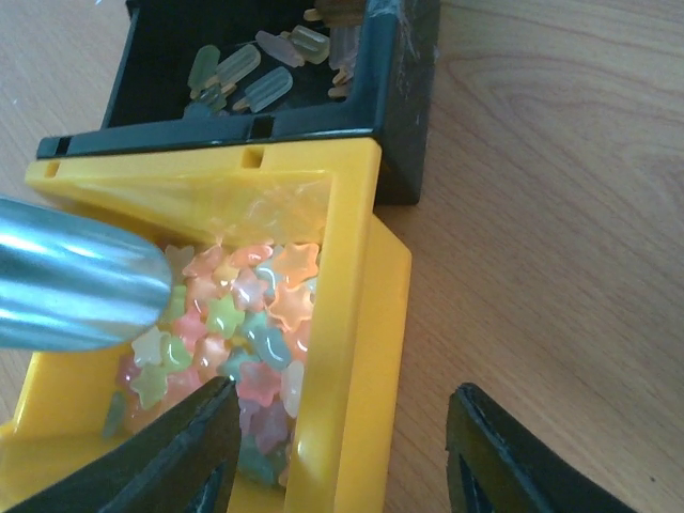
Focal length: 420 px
<question>Which one is more distant from the lens: the scoop near <75, 289> or the surface at <347, 271>?</question>
<answer>The scoop near <75, 289>.</answer>
<question>Camera-to-surface at <298, 385> range?</question>
<answer>16.4 centimetres.</answer>
<question>distance camera the surface at <26, 21></question>
<answer>36.5 centimetres.</answer>
<question>How far are the scoop near <75, 289> and the surface at <26, 21> from each other?</question>
<answer>35.2 centimetres.</answer>
<question>From the camera's point of view, which is nearer: the surface at <189, 238> or the surface at <472, 439>?</question>
<answer>The surface at <472, 439>.</answer>
<question>What's the depth to the surface at <649, 438>?</question>
<answer>12.7 centimetres.</answer>
